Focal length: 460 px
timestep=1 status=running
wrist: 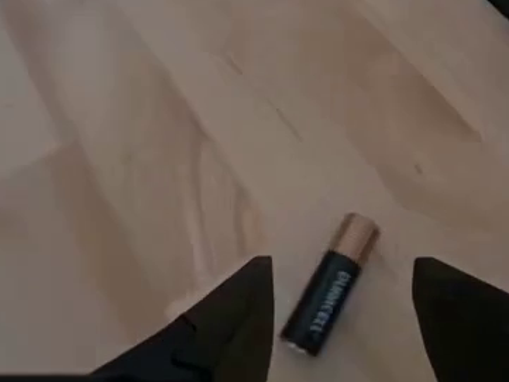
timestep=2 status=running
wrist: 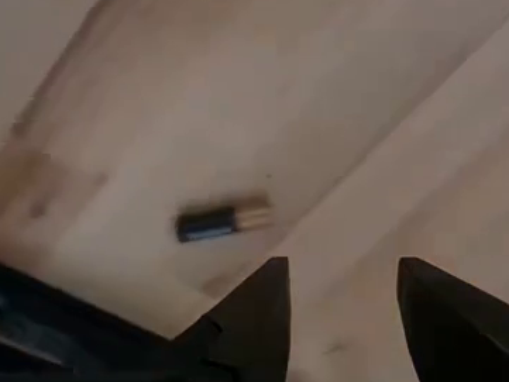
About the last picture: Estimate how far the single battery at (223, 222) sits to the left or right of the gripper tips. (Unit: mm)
left 51

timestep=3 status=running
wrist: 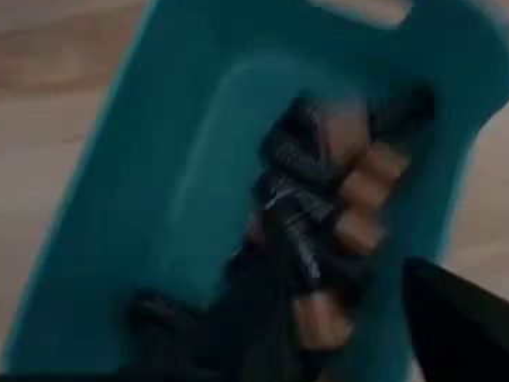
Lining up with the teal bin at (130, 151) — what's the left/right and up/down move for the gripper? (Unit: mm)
left 63, then up 21

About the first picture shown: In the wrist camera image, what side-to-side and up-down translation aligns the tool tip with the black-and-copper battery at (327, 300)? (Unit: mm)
left 2, then down 28

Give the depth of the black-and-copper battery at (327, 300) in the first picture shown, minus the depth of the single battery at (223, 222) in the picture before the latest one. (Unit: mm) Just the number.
-85

